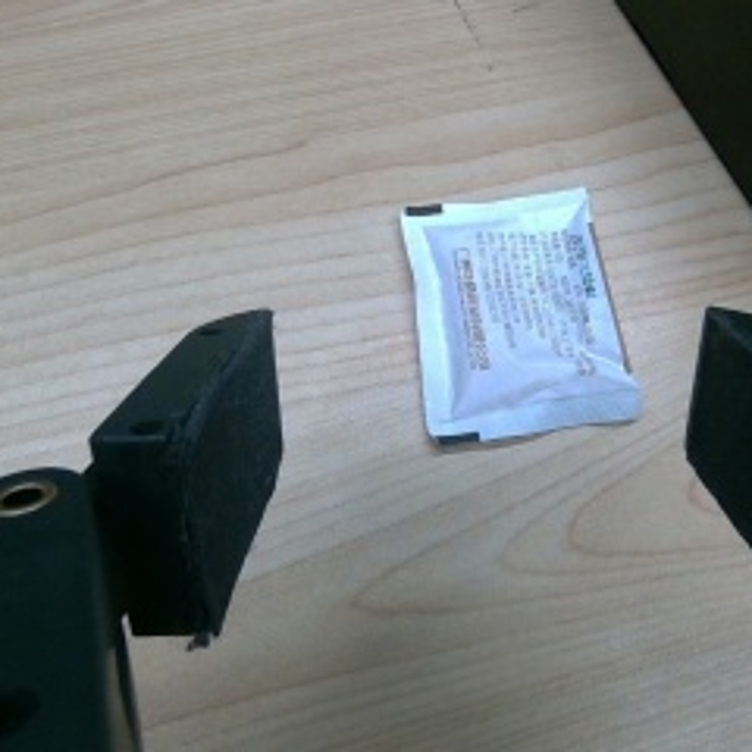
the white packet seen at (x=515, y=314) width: 4.7cm.
